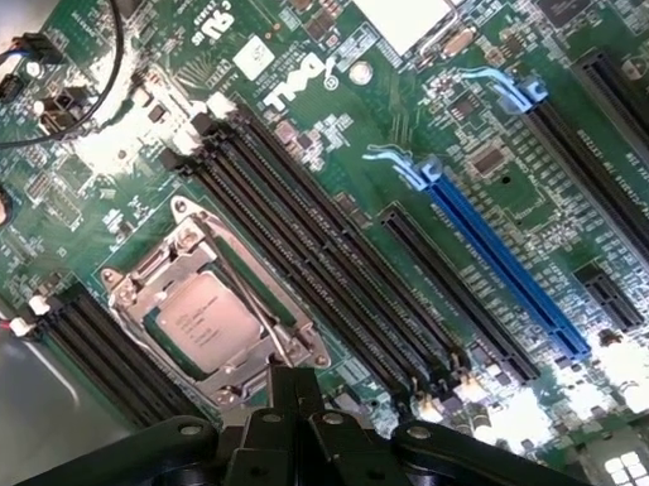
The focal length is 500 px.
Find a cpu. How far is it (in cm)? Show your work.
Pixel: (206, 322)
Edges: (177, 287), (233, 357)
Apparent span = sqrt((233 - 177)**2 + (357 - 287)**2) = 90 px
Real span ~ 4.2 cm
Distance from the camera = focal length * real span / apparent span = 500 * 4.2 / 90 = 23.3 cm
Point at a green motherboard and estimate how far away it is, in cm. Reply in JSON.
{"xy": [380, 153], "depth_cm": 17.8}
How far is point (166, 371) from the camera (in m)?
0.260
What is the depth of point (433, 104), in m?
0.183
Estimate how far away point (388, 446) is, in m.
0.103
